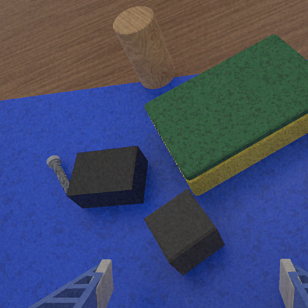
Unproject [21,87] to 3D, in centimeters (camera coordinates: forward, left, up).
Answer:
(33.0, 12.2, 6.2)

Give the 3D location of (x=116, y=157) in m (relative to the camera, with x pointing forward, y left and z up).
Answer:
(0.216, 0.023, -0.002)

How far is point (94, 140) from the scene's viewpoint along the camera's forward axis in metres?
0.262

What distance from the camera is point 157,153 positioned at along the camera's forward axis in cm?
23.5

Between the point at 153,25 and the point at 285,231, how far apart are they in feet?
0.524

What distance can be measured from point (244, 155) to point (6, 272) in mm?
165

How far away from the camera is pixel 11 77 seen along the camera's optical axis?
34.4cm

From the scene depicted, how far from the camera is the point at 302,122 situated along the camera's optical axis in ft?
0.624

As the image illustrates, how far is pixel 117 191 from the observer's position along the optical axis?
203 mm

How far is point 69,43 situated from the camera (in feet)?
1.135

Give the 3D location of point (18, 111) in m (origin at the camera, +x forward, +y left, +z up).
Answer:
(0.311, 0.117, 0.037)

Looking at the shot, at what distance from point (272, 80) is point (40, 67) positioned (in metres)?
0.232

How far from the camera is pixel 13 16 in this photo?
415 mm

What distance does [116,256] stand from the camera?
203 mm

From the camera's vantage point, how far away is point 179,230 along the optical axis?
0.168 meters
